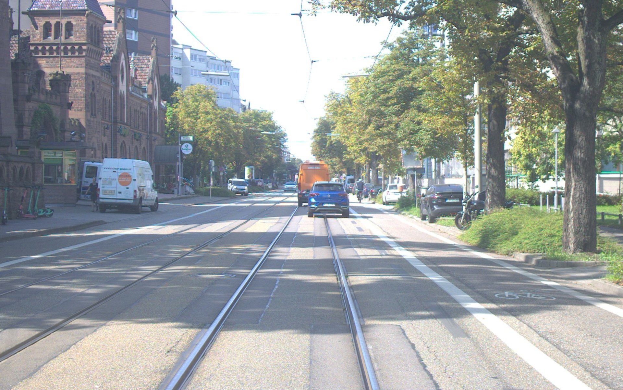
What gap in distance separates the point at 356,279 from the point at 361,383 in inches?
354

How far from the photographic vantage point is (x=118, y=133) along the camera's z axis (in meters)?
78.3

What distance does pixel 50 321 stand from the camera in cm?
1165

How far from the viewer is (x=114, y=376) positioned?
334 inches

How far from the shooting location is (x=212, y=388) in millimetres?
8086

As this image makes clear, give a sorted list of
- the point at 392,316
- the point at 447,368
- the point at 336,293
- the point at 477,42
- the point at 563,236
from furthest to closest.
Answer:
1. the point at 477,42
2. the point at 563,236
3. the point at 336,293
4. the point at 392,316
5. the point at 447,368

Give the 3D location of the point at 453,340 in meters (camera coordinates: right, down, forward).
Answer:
(1.38, 1.43, 10.70)

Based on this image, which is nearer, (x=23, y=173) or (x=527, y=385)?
(x=527, y=385)

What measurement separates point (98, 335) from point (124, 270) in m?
7.70

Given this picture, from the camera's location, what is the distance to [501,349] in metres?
10.2

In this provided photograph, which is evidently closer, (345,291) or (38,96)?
(345,291)

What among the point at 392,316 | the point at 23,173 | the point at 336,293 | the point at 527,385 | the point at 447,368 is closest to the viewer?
the point at 527,385

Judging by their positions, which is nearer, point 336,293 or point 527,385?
point 527,385

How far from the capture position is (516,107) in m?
34.0

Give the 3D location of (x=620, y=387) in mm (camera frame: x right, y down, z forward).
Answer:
(2400, 1507, 8578)

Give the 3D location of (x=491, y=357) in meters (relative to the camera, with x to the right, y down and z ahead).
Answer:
(1.61, 1.46, 9.84)

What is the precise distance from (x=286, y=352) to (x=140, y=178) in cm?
4380

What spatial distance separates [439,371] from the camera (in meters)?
8.90

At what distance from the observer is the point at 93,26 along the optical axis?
70.8m

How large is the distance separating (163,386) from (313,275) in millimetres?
9650

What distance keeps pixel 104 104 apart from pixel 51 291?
5913 centimetres

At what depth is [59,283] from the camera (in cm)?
1597

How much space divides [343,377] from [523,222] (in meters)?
19.8
